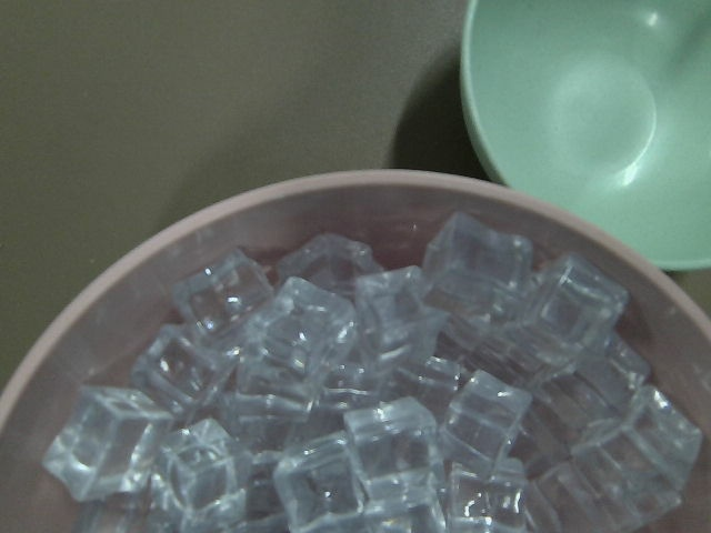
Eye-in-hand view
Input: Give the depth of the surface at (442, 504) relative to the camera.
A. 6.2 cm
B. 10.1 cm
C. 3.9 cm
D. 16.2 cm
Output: D. 16.2 cm
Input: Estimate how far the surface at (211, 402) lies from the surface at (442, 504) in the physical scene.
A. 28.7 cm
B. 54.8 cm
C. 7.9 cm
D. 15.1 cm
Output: C. 7.9 cm
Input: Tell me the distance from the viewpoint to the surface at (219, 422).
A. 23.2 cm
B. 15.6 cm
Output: B. 15.6 cm
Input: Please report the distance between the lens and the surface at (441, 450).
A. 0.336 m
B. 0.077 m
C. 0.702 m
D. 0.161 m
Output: D. 0.161 m
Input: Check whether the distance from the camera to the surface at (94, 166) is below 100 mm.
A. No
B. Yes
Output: A. No
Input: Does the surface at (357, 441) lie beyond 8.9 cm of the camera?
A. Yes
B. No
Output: A. Yes
